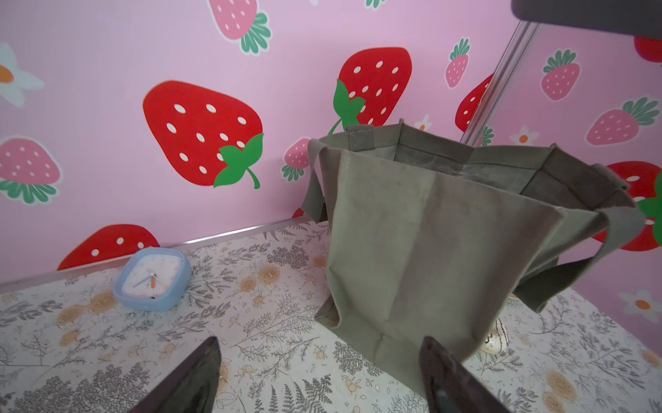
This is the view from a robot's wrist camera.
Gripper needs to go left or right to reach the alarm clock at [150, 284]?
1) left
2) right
1)
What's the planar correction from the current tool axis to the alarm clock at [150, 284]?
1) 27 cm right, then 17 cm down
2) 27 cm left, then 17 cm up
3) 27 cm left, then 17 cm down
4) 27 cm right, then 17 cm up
3)
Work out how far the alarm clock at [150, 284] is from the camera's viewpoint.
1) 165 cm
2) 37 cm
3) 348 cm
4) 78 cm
2)
